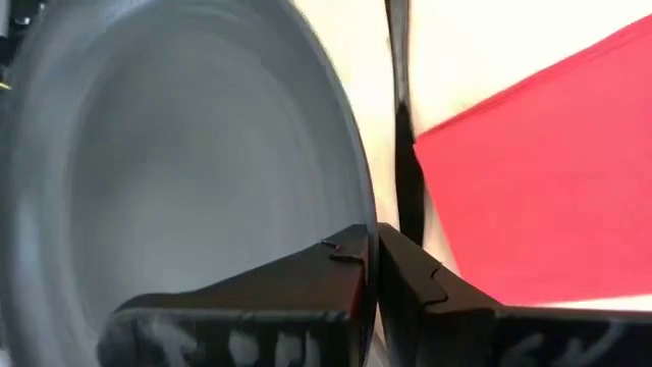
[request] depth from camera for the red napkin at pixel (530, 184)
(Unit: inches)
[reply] Roughly 7 inches.
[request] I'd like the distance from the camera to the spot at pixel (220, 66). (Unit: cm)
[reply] Close to 16 centimetres.
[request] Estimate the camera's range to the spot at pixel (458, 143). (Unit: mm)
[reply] 202 millimetres or so.
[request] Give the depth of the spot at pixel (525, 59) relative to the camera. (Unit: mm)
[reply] About 183 millimetres from the camera.
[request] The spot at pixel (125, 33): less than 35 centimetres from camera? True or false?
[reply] True
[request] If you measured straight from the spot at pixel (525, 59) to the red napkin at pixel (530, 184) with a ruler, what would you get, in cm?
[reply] 7 centimetres
